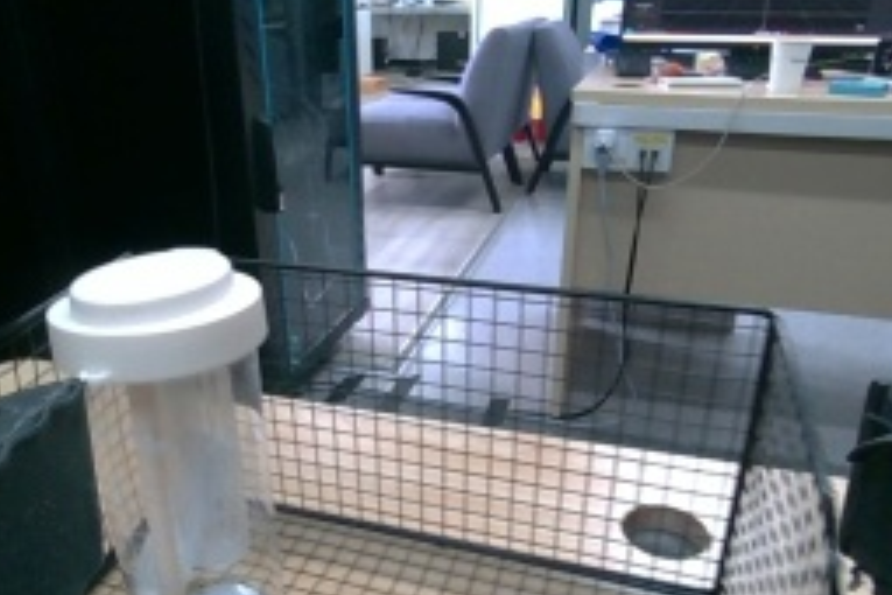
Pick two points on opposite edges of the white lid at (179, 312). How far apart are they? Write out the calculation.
True span ≈ 8.0 cm
Edges: (50, 338), (259, 296)
Span in pixels = √((259 − 50)² + (338 − 296)²) = 213 px
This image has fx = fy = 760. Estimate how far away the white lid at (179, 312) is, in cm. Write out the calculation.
Depth = focal length × true span ÷ span in pixels = 760 × 8.0 ÷ 213 = 28.5 cm
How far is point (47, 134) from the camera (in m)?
1.430
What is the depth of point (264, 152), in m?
1.497
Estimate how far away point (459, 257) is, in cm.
283.6
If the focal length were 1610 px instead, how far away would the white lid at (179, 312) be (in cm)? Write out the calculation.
Depth = focal length × true span ÷ span in pixels = 1610 × 8.0 ÷ 213 = 60.5 cm
